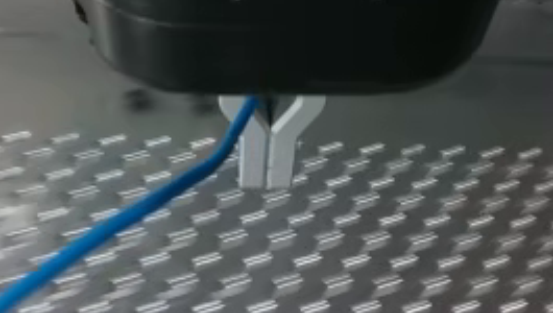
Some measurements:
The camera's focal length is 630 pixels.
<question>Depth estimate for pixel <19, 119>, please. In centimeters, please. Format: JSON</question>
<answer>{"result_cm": 26.8}</answer>
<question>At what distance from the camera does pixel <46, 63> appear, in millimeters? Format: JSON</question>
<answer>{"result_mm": 294}</answer>
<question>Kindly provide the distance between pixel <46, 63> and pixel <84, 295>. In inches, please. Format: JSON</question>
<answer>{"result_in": 4.9}</answer>
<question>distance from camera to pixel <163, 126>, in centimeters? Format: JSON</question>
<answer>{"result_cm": 28.3}</answer>
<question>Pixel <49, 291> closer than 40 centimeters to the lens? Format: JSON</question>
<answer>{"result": true}</answer>
